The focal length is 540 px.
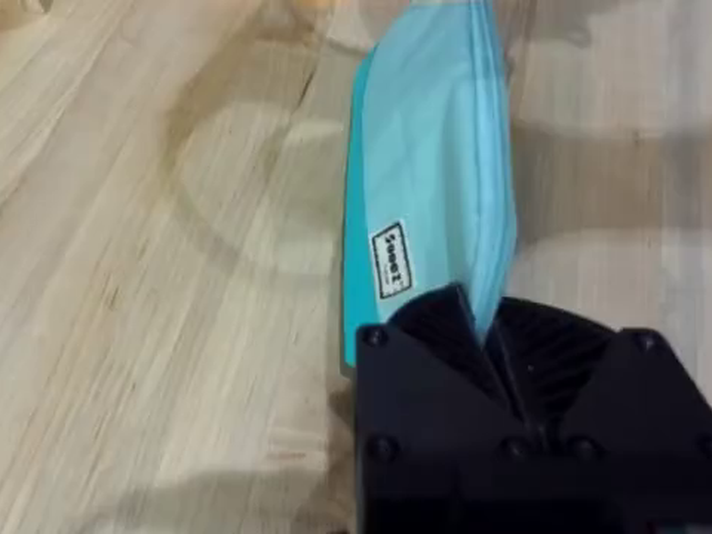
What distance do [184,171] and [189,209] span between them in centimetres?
2.7

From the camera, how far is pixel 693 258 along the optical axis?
1.016 feet

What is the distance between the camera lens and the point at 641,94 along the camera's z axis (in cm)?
36.2

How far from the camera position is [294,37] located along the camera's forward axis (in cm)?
37.0

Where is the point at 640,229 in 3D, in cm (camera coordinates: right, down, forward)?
(16.4, -2.2, 31.7)

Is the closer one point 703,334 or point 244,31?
point 703,334

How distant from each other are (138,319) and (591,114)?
0.991ft

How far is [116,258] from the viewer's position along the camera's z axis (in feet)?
0.961

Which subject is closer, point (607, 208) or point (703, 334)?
point (703, 334)

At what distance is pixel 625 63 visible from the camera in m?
0.374

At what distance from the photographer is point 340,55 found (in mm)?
365

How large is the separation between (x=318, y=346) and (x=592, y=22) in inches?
12.08

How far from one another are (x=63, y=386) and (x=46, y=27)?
0.253 meters

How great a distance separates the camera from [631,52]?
379mm

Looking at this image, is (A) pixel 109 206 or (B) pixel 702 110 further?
(B) pixel 702 110

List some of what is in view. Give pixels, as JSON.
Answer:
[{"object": "bag", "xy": [432, 163]}]

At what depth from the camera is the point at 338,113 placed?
34.4 centimetres

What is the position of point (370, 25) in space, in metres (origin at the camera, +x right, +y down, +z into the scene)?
(0.010, -0.168, 0.379)
